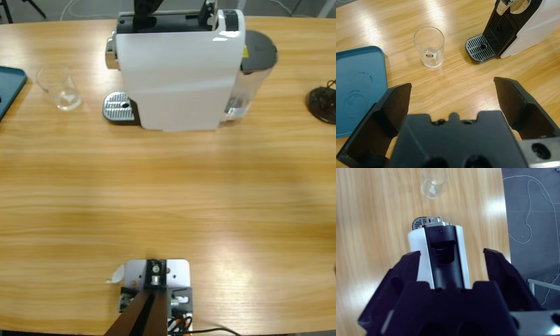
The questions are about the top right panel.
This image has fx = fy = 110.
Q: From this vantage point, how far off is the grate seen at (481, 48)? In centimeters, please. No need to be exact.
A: 33 centimeters.
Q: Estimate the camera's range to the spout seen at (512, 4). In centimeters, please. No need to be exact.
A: 20 centimeters.
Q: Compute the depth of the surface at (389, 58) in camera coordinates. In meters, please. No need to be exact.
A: 0.33 meters.
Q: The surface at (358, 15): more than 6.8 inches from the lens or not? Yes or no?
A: Yes.
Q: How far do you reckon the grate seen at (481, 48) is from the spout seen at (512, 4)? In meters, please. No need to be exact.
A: 0.14 meters.
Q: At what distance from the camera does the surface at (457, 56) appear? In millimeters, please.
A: 342 millimeters.
